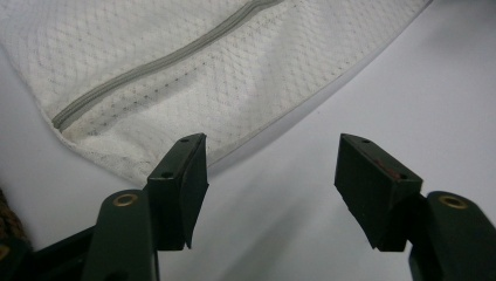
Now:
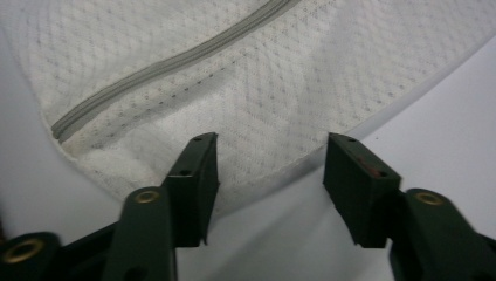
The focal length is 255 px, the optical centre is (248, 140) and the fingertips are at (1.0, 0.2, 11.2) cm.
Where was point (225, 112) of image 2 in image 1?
[199, 102]
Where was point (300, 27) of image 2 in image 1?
[255, 35]
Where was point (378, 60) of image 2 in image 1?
[315, 55]
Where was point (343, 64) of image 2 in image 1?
[289, 60]
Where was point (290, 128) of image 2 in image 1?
[251, 107]
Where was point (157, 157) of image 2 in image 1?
[144, 139]
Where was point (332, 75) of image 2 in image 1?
[281, 68]
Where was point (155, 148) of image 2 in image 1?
[142, 133]
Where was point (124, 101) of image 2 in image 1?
[115, 95]
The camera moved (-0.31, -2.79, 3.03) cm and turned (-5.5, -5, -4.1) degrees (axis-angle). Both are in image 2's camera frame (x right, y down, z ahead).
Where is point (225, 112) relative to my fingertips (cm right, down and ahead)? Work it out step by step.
Match in image 1: (199, 102)
Lens distortion: small
Without the rotation = (199, 102) rotated by (5.5, 5, 4.1) degrees = (225, 75)
Shift in y = 75 − 112 = -37 px
Pixels from centre = 75 − 140 = -65 px
Depth = (focal length × move down − pixels from centre × move ahead) / shift = (255 × (-2.79) − (-65) × 3.03) / (-37) = (-711.45 − (-196.95)) / (-37) = -514.5 / (-37) = 13.9 cm
Right of the camera = (x − centre x) × depth / focal length = (225 − 248) × 13.9 / 255 = -1.3 cm
Down from the camera = (y − centre y) × depth / focal length = (112 − 140) × 13.9 / 255 = -1.5 cm
From the fingertips = (right, down, depth) − fingertips = (-1.3, -1.5, 13.9) − (1.0, 0.2, 11.2) = (-2.3, -1.7, 2.7) cm
Between the fingers? no
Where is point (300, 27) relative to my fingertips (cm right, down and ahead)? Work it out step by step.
Match in image 1: (255, 35)
Lens distortion: small
Without the rotation = (255, 35) rotated by (5.5, 5, 4.1) degrees = (287, 6)
Shift in y = 6 − 27 = -21 px
Pixels from centre = 6 − 140 = -134 px
Depth = (focal length × move down − pixels from centre × move ahead) / shift = (255 × (-2.79) − (-134) × 3.03) / (-21) = (-711.45 − (-406.02)) / (-21) = -305.43 / (-21) = 14.5 cm
Right of the camera = (x − centre x) × depth / focal length = (300 − 248) × 14.5 / 255 = 3.0 cm
Down from the camera = (y − centre y) × depth / focal length = (27 − 140) × 14.5 / 255 = -6.4 cm
From the fingertips = (right, down, depth) − fingertips = (3.0, -6.4, 14.5) − (1.0, 0.2, 11.2) = (2.0, -6.6, 3.3) cm
Between the fingers? no
